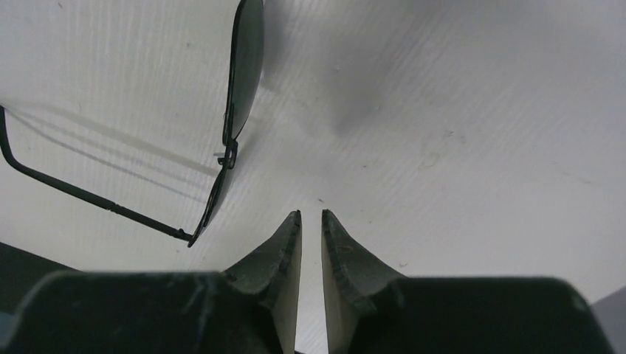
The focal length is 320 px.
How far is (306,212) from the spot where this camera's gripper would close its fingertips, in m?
0.069

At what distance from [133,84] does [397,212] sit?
177 mm

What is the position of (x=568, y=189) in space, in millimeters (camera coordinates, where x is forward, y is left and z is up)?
(187, -153, -8)

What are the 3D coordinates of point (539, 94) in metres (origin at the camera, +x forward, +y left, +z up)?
(0.159, -0.116, 0.042)

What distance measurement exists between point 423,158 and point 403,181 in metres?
0.020

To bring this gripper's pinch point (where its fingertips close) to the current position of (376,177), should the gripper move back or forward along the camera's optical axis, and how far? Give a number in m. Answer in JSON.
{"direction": "forward", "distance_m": 0.047}

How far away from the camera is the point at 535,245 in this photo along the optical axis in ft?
0.701

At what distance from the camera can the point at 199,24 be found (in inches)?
6.20

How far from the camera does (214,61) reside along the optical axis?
167 mm

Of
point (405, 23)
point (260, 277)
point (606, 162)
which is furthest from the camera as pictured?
point (606, 162)

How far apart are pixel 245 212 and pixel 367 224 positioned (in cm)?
8.6

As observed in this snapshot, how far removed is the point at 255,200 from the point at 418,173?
0.107 meters

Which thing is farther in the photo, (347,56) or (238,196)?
(238,196)

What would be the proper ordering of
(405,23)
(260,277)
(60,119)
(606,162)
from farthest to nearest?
(60,119) > (606,162) > (405,23) > (260,277)

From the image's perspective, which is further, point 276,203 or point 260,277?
point 276,203

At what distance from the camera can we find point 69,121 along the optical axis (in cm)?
19.7

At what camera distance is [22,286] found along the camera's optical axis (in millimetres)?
307

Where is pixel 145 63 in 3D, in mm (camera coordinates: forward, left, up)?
(171, 89, 61)

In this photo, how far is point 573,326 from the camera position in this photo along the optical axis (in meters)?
0.029

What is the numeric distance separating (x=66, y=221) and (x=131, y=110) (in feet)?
0.425

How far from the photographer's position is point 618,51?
14.6 centimetres

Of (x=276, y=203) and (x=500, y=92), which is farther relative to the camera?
(x=276, y=203)

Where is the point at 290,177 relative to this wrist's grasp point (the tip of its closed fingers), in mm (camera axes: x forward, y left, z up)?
(54, 12, 17)

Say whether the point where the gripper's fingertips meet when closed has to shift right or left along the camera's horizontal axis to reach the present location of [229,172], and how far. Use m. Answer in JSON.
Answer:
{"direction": "left", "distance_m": 0.051}

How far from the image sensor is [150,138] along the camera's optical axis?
0.198 meters

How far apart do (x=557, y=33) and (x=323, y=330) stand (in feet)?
0.944

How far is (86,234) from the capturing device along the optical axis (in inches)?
10.12
